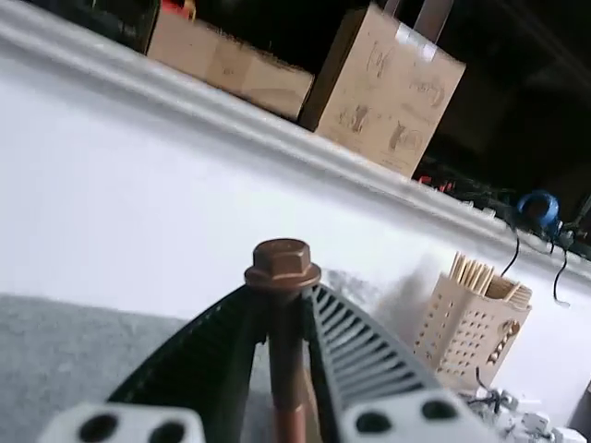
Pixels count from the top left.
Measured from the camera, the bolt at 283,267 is 11.7 centimeters away.
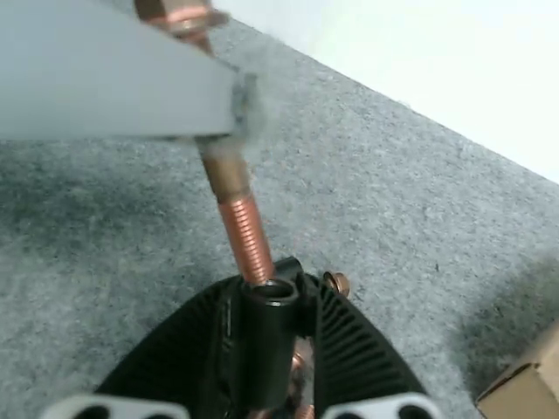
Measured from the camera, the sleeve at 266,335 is 11.1 centimeters away.
